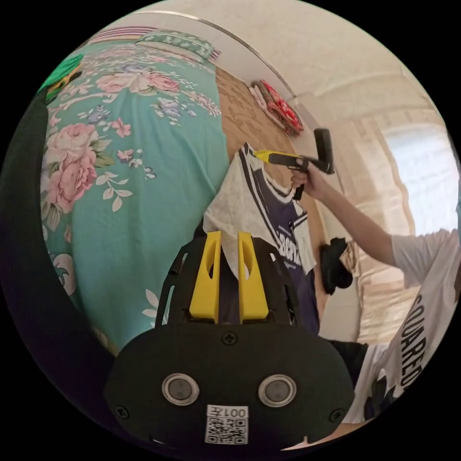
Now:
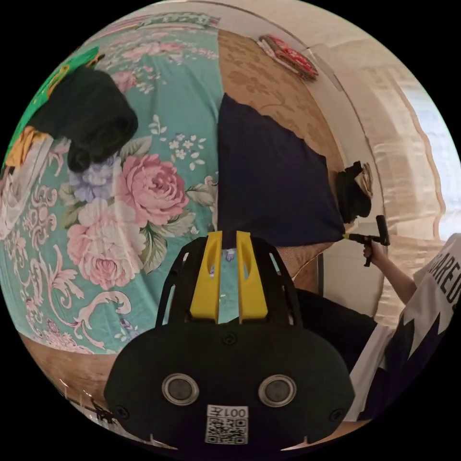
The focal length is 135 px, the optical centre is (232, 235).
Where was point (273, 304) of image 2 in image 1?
on the gripper
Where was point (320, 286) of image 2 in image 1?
hidden
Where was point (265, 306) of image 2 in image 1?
on the gripper
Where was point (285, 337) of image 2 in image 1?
on the gripper
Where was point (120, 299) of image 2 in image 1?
out of view
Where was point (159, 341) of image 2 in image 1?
on the gripper
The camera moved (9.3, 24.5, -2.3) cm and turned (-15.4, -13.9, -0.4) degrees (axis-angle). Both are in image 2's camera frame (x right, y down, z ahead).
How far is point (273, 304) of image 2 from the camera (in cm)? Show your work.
In image 1: it moves with the camera, so can't triangulate
Estimated depth ≈ 6.6 cm
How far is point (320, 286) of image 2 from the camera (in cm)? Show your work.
In image 1: hidden, so can't triangulate
Estimated depth ≈ 130.7 cm
